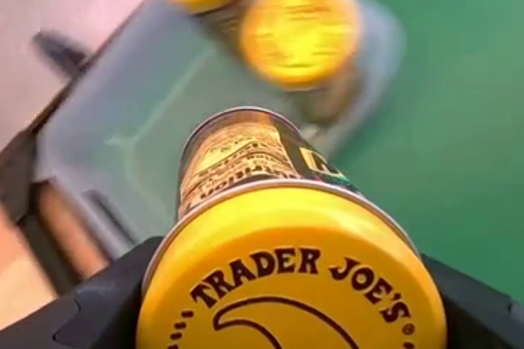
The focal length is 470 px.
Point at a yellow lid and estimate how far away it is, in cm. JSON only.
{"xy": [290, 332], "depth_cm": 7.1}
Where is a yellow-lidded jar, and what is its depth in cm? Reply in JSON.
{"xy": [303, 25], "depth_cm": 21.2}
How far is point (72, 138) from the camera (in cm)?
32.2
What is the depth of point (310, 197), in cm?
7.2
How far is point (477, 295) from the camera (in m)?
0.075
